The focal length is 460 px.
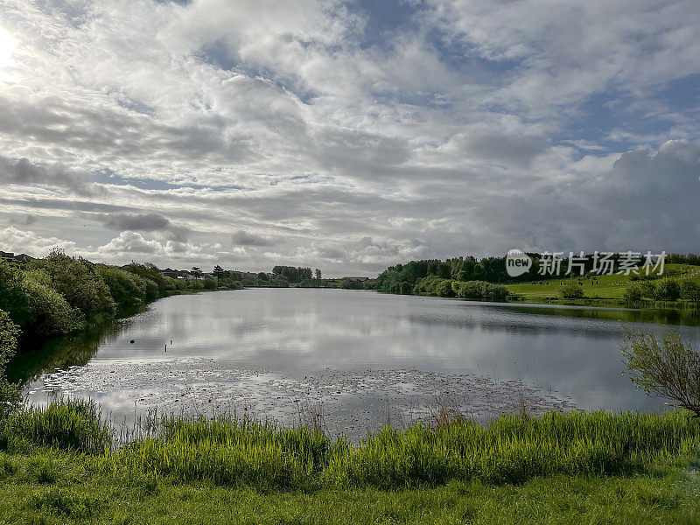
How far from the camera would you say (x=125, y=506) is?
26.3ft

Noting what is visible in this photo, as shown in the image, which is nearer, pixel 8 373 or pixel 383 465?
pixel 383 465

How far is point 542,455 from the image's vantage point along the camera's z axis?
11008 millimetres

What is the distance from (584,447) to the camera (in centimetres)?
1133

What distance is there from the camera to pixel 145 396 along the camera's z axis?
19.7 metres

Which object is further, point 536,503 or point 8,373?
point 8,373

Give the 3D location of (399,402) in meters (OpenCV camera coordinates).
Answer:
(2.08, 5.90, 19.30)

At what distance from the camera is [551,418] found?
552 inches

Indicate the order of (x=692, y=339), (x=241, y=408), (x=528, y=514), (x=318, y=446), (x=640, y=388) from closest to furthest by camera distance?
(x=528, y=514) → (x=318, y=446) → (x=241, y=408) → (x=640, y=388) → (x=692, y=339)

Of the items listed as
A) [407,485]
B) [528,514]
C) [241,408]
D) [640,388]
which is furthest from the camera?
[640,388]

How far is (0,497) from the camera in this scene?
791cm

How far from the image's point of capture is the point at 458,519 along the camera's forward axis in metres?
7.81

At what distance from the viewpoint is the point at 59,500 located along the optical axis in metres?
7.97

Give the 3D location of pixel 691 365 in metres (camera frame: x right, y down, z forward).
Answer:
(10.58, 3.18, 14.23)

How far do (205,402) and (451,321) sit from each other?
1724 inches

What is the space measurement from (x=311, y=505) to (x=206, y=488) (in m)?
2.27

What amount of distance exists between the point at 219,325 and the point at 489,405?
35.6 m

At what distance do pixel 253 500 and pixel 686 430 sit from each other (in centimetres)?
1313

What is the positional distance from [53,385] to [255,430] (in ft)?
49.7

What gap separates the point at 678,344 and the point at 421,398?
980 cm

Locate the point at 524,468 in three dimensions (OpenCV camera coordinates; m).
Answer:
(4.02, 4.75, 10.59)

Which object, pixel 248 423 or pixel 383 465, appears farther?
pixel 248 423

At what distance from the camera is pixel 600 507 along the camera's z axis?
8.12 meters
